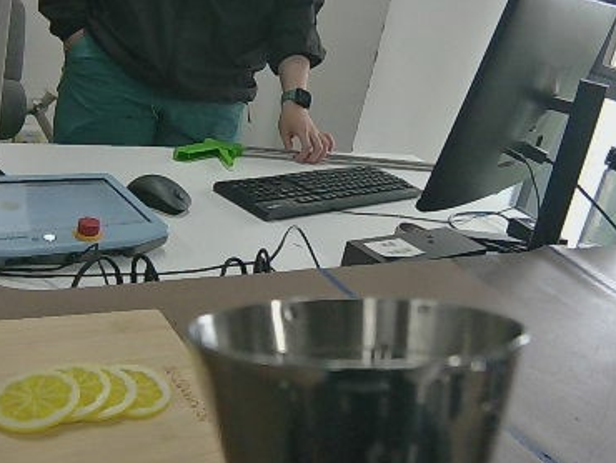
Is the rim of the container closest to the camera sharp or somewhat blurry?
Somewhat blurry

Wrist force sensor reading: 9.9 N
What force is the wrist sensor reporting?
The wrist sensor is reporting 9.9 N.

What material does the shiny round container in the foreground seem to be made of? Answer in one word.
Metal

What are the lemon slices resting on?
A wooden board

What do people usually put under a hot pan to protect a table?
A trivet

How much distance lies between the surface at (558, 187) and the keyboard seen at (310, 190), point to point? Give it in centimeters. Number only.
42.7

